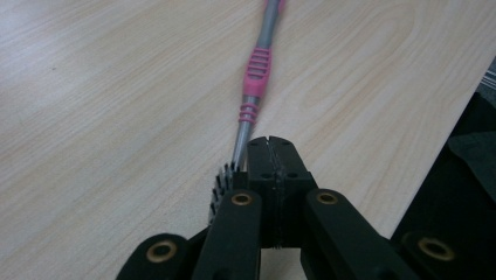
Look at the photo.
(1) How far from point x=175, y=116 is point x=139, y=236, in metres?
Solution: Approx. 0.059 metres.
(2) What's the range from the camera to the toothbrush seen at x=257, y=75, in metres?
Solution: Approx. 0.135 metres.
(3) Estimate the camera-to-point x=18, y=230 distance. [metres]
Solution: Approx. 0.101 metres.
